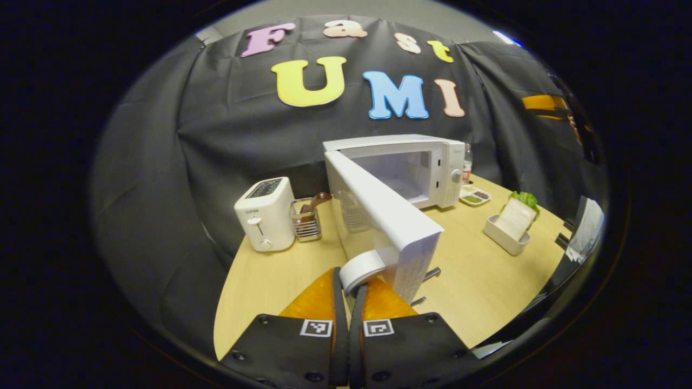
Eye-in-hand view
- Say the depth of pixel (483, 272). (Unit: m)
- It's about 0.276 meters away.
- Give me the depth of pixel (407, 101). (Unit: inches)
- It's 28.6 inches away.
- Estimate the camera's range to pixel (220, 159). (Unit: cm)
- I'd say 60.7 centimeters.
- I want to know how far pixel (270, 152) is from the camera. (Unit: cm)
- The camera is 66.6 centimeters from pixel (270, 152).
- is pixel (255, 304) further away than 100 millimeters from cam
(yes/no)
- yes
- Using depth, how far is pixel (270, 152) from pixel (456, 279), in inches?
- Approximately 31.6 inches.
